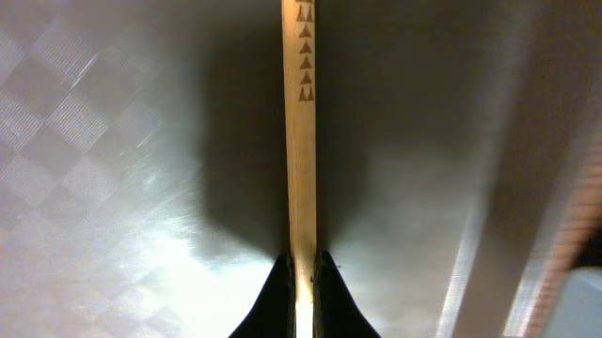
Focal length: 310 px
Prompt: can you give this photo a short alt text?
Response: a slim wooden stick with small dark triangle marks stands out against a blurry grey surface, with black gripper tips at the bottom.

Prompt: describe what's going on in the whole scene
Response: a thin, light wooden stick with a column of little dark triangles near the top runs down the middle of the view, with two black gripper tips at its lower end. behind it is a shiny grey surface with a faint checkered pattern on the left and a bright glare near the bottom. the right side is blurry, with a dark band, something brownish and a pale shape in the corner.

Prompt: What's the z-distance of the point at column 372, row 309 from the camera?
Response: 11.0 centimetres

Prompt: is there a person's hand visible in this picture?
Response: no, no hand in view

